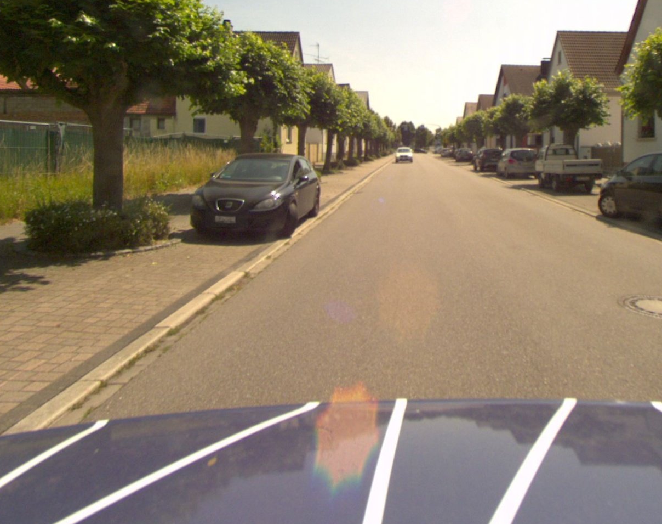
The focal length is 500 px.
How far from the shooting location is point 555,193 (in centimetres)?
1718

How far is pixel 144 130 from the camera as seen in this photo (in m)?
32.1

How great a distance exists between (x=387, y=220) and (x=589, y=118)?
12953 mm

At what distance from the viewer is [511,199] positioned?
1551 cm

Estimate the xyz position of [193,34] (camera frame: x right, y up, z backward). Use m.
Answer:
(-2.29, 3.80, -8.15)

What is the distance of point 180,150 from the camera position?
1789 cm

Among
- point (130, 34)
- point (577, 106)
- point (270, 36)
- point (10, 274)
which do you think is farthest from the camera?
point (270, 36)

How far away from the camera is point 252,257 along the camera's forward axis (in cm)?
830

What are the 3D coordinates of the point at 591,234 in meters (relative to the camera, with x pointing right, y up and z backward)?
(5.22, 0.51, -9.46)

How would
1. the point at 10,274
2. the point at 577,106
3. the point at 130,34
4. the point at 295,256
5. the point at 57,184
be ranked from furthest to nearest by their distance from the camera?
the point at 577,106
the point at 57,184
the point at 295,256
the point at 10,274
the point at 130,34

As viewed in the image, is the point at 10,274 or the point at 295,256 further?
the point at 295,256

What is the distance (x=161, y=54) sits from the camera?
7001 mm

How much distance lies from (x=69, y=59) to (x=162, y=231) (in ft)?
9.91

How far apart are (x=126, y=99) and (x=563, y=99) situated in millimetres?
17831

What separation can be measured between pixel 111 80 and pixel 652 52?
12006mm

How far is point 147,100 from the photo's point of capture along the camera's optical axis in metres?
8.08

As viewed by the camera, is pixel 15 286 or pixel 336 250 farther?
pixel 336 250

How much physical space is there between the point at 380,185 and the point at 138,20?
15.6m

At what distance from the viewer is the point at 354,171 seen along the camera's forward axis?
31.7 meters

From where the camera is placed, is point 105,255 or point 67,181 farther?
point 67,181

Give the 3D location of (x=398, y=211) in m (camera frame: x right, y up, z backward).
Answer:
(1.82, 1.32, -13.04)

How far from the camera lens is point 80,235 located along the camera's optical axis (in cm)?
740

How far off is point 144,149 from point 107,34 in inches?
408
